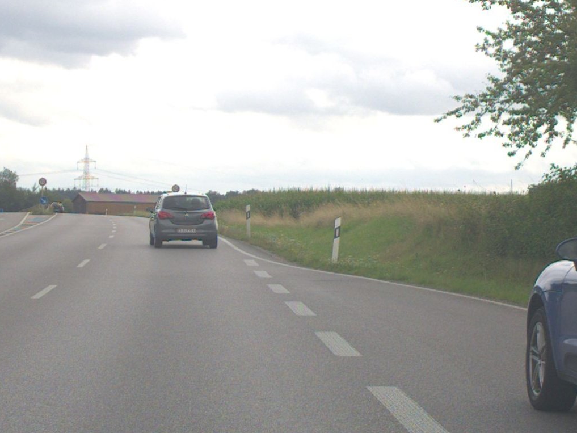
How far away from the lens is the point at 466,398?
14648 mm

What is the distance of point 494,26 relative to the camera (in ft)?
141

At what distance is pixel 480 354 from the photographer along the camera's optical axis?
62.1 feet

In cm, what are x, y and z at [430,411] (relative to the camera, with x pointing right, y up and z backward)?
(100, -136, -1373)

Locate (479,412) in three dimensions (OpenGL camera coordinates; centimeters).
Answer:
(133, -136, -1370)

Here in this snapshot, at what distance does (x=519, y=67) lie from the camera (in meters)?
41.8

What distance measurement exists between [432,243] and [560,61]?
27.3ft

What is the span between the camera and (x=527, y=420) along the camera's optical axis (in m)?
13.3

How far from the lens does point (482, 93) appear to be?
44.2m

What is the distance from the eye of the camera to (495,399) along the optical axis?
14.6m

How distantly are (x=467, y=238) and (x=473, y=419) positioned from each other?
31971 millimetres

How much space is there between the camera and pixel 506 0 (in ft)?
142

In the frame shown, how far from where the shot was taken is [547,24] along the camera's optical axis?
141 ft

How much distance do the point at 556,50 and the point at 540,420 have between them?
31.7 meters

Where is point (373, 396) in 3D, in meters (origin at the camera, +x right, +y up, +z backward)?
(0.63, -1.35, -14.69)
